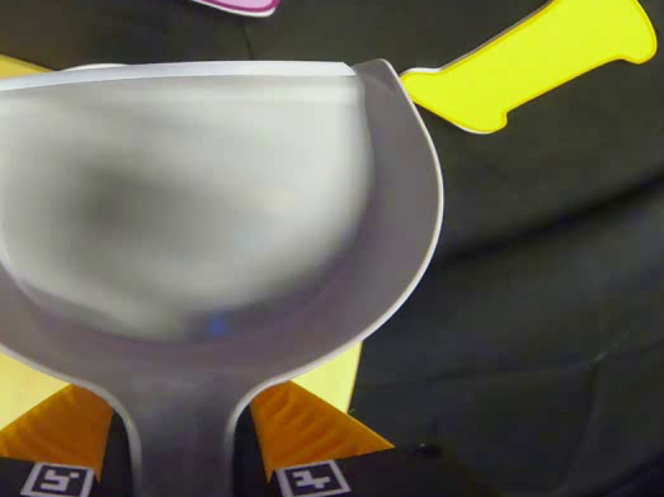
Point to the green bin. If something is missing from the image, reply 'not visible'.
not visible
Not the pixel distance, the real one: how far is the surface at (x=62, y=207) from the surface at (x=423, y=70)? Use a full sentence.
From the surface at (x=62, y=207) to the surface at (x=423, y=70) it is 37.3cm.
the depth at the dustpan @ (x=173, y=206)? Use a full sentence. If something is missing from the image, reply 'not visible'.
Looking through the camera, the dustpan @ (x=173, y=206) is about 15.5cm away.
